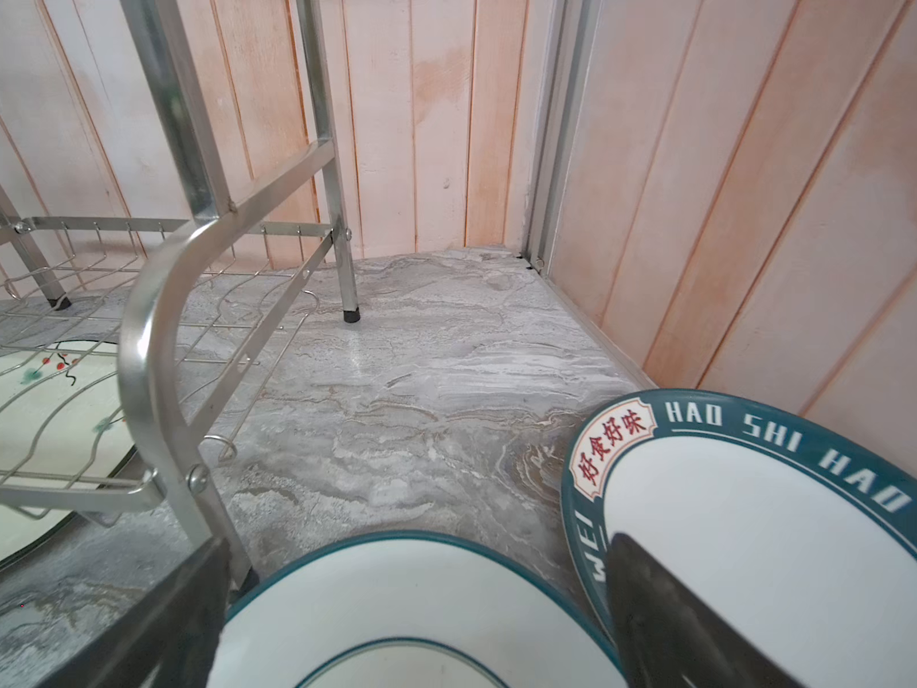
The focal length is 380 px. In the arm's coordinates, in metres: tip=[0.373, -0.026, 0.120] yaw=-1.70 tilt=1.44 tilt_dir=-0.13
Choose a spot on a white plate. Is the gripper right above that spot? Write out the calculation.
White plate: at (410, 613)
Spot straight below the gripper: below the image
Gap right in the image ≈ -0.003 m
Gap up in the image ≈ 0.027 m
Image right, in the arm's axes = (cos(yaw), sin(yaw)) = (cos(-1.70), sin(-1.70)) = (-0.129, -0.992)
Image up, in the arm's axes = (-sin(yaw), cos(yaw)) = (0.992, -0.129)
Move = gap right × image right + gap up × image up = -0.003 × (-0.129, -0.992) + 0.027 × (0.992, -0.129) = (0.027, -0.001) m
Goal = tip + move = (0.373, -0.026) + (0.027, -0.001) = (0.400, -0.027) m
Length of the move = √(0.027² + (-0.001)²) = 0.027 m
Lined up (within 0.02 m)? 0.027 ≥ 0.02, so no
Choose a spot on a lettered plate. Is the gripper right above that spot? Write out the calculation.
Lettered plate: at (786, 536)
Spot straight below the gripper: below the image
Gap right in the image ≈ 0.190 m
Gap up in the image ≈ 0.058 m
Image right, in the arm's axes = (cos(yaw), sin(yaw)) = (cos(-1.70), sin(-1.70)) = (-0.129, -0.992)
Image up, in the arm's axes = (-sin(yaw), cos(yaw)) = (0.992, -0.129)
Move = gap right × image right + gap up × image up = 0.190 × (-0.129, -0.992) + 0.058 × (0.992, -0.129) = (0.033, -0.196) m
Goal = tip + move = (0.373, -0.026) + (0.033, -0.196) = (0.406, -0.222) m
Length of the move = √(0.033² + (-0.196)²) = 0.199 m
Lined up (within 0.02 m)? 0.199 ≥ 0.02, so no
